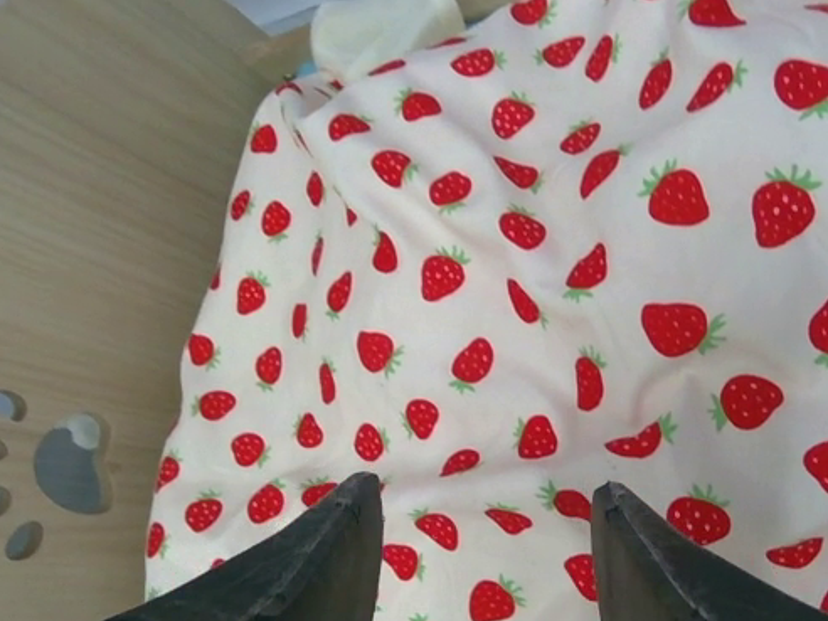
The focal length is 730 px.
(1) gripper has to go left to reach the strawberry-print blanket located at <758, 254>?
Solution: no
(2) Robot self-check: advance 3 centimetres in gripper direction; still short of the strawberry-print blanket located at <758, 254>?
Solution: yes
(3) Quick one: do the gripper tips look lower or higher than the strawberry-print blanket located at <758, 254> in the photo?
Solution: lower
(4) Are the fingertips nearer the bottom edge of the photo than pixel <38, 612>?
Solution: no
